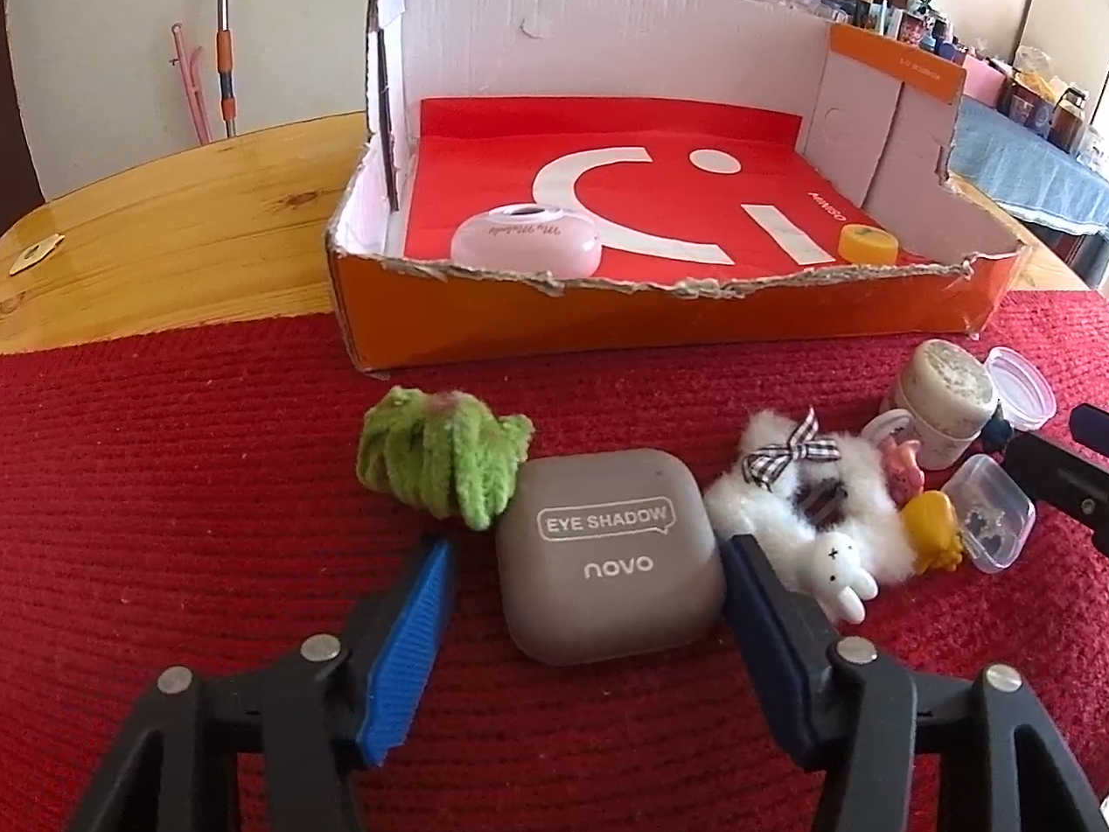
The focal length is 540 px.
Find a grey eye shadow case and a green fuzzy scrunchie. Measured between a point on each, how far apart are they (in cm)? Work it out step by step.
Grey eye shadow case: at (609, 549), depth ~ 10.8 cm
Green fuzzy scrunchie: at (443, 455), depth ~ 10.8 cm
Difference across the image ~ 3.9 cm
Depth difference = 10.8 - 10.8 = 0.0 cm
Total distance = sqrt(difference across the image**2 + depth difference**2) = sqrt(3.9**2 + 0.0**2) = 3.9 cm
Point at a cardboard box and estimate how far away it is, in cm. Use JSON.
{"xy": [875, 107], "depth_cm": 25.3}
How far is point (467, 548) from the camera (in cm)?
12.5
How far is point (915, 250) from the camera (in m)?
0.247
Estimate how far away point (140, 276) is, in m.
0.198
